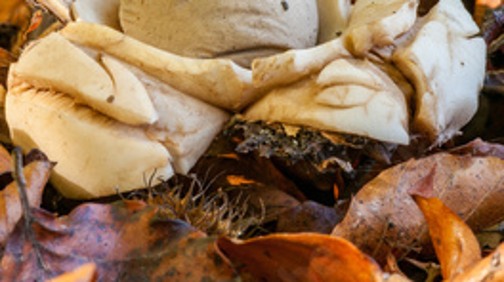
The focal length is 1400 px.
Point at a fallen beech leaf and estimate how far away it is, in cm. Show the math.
Pixel: (119, 258)
Opposite edges: (6, 248), (233, 271)
Span in pixels = sqrt((233 - 6)^2 + (271 - 248)^2) = 228 px
True span ≈ 3.2 cm
Distance from the camera = focal length * true span / span in pixels = 1400 * 3.2 / 228 = 19.6 cm
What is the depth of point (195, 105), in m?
0.211
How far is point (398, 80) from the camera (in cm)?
21.4
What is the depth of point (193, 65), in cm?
20.9
